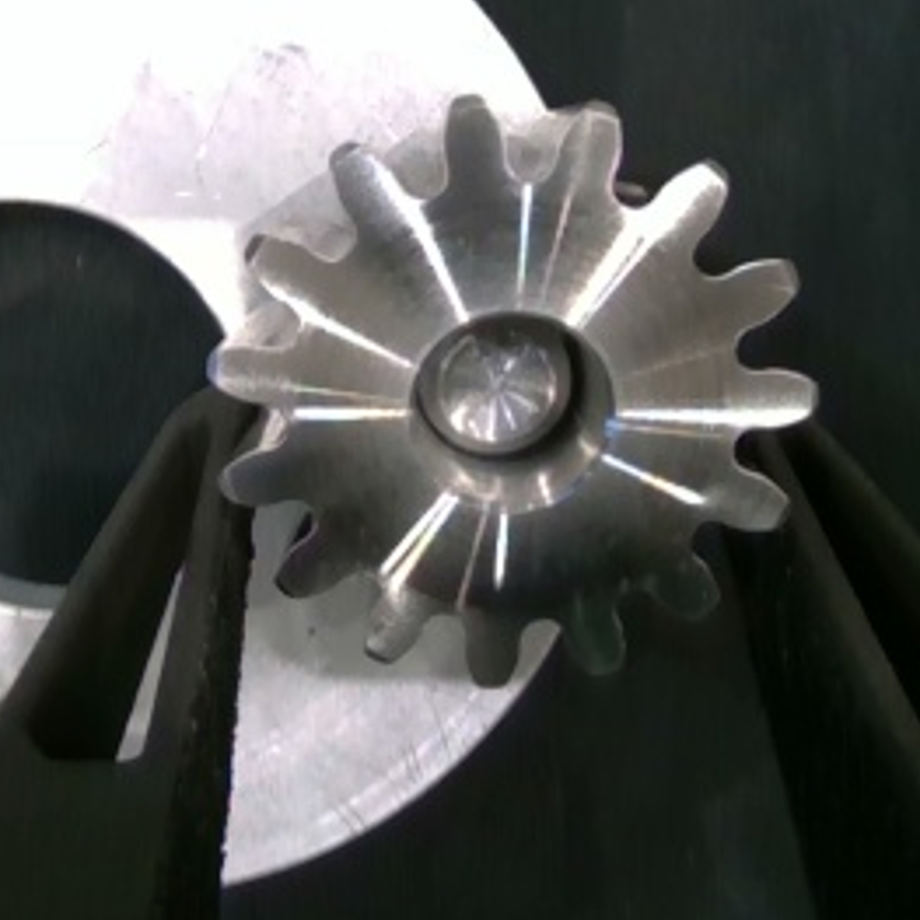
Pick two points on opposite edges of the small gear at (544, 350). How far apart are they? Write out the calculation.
Actual size: about 4.3 cm
Edge pixels: (363, 573), (697, 164)
Apparent size = sqrt((697 - 363)^2 + (573 - 164)^2) = 528 px
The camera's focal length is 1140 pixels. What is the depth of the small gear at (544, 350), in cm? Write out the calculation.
Distance from the camera = focal length * actual size / apparent size = 1140 * 4.3 / 528 = 9.3 cm
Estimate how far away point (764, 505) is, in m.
0.096
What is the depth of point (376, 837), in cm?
15.9
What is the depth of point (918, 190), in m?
0.130
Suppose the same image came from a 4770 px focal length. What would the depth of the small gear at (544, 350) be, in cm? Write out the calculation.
Distance from the camera = focal length * actual size / apparent size = 4770 * 4.3 / 528 = 38.8 cm
